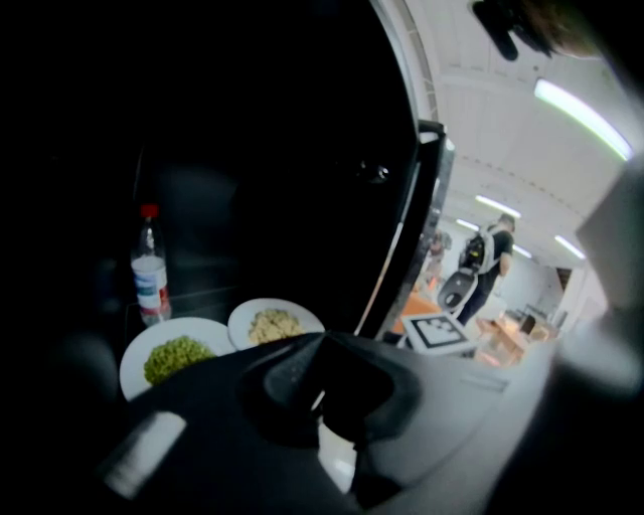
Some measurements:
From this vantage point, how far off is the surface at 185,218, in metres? about 0.231m
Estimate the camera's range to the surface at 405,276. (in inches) about 8.2in
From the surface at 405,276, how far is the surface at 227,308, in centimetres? about 43.0cm
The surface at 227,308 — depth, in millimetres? about 366mm
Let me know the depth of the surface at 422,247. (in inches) about 8.0in
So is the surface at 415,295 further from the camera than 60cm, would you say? yes
